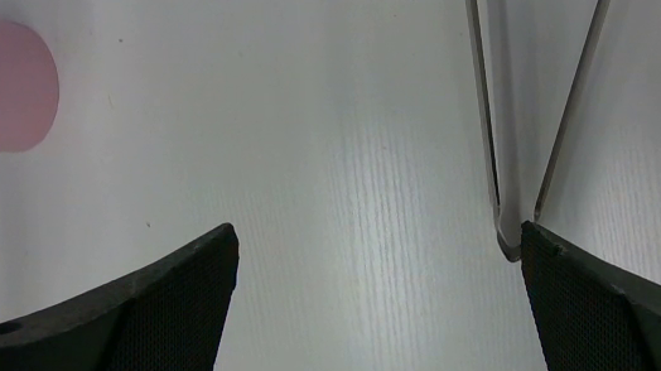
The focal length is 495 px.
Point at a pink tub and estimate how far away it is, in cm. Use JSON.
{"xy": [16, 101], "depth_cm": 36.8}
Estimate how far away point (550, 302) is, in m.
0.123
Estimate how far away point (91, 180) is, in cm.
38.0
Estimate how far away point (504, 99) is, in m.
0.274
